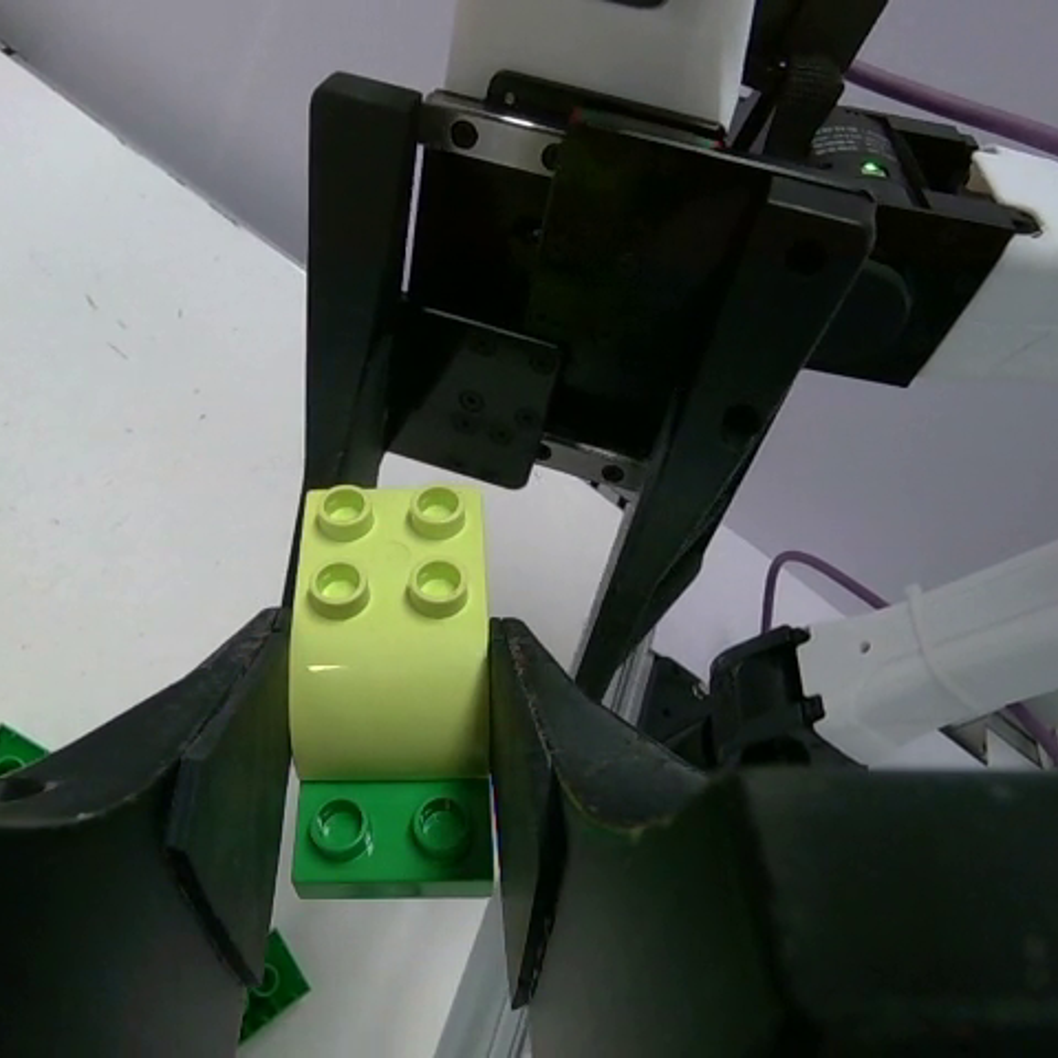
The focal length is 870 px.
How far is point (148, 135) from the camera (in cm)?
73.4
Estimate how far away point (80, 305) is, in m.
0.566
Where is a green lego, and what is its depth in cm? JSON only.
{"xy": [281, 990], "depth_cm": 37.9}
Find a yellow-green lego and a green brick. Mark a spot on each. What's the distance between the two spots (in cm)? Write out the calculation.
Yellow-green lego: pixel (389, 638), depth ≈ 13.7 cm
Green brick: pixel (369, 838), depth ≈ 13.2 cm
Difference in the image plane ≈ 3.0 cm
Depth difference = 13.7 − 13.2 = 0.5 cm
Distance = √(difference in the image plane² + depth difference²) = √(3.0² + 0.5²) = 3.0 cm
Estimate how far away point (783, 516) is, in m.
0.746
